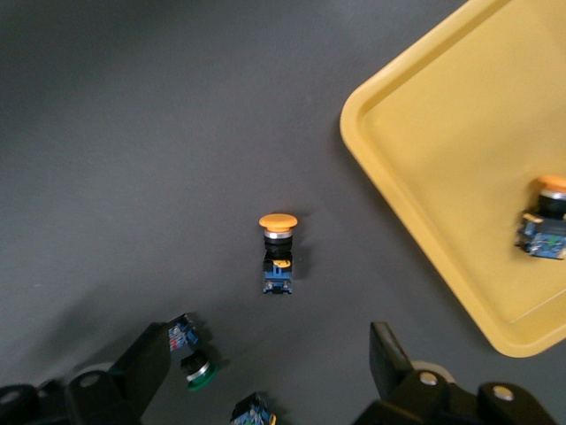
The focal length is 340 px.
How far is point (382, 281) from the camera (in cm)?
38.0
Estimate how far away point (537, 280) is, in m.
0.371
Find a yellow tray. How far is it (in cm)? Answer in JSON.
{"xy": [455, 128], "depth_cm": 33.6}
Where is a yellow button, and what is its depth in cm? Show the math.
Pixel: (278, 223)
Endpoints: (259, 223), (296, 223)
Span in pixels = 296 - 259 = 37 px
Physical span ≈ 3.7 cm
Distance from the camera = focal length · physical span / span in pixels = 340 · 3.7 / 37 = 34.0 cm
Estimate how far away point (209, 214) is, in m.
0.371
